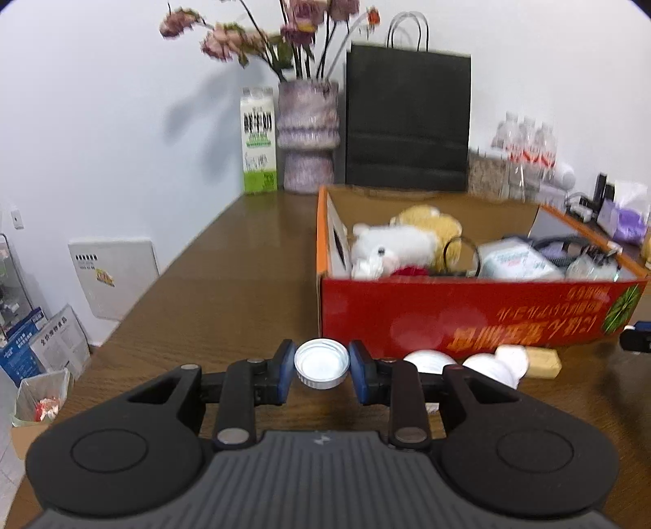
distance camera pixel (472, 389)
8 centimetres
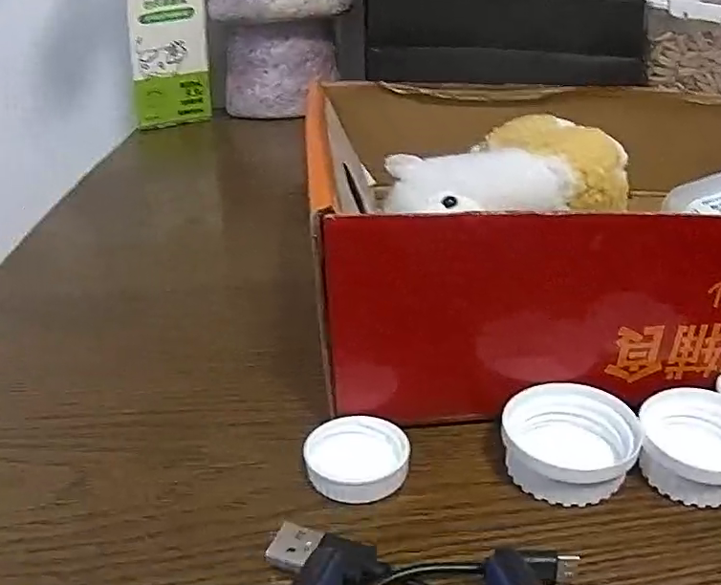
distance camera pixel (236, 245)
37 centimetres
